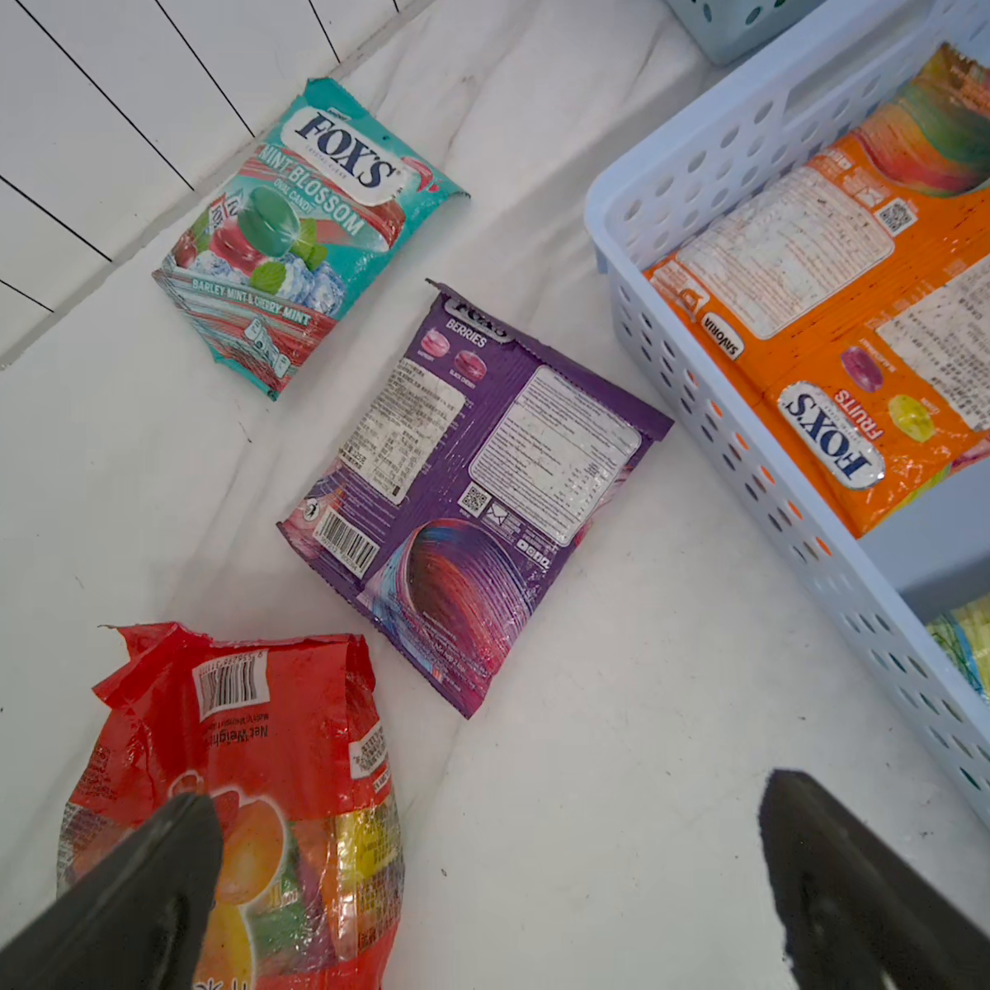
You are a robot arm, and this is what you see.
Would the centre of the photo get closer to the red bag at x=271, y=745 if the red bag at x=271, y=745 were nudged slightly rightward? Return JSON. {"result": "yes"}
If someone blew on the red bag at x=271, y=745 from the side facing the middle of the photo, which way would it drift in the image, right or left? Return JSON. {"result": "left"}
